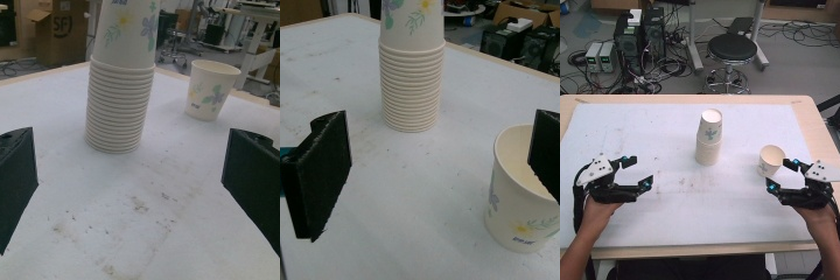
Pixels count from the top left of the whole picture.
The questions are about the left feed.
Query: Whats the length of the cup at pixel x=211, y=90
Report lengths in centimetres.
Result: Roughly 9.8 centimeters
Query: Hey, how wide's the cup at pixel x=211, y=90 in centimetres?
Result: Roughly 6.1 centimeters
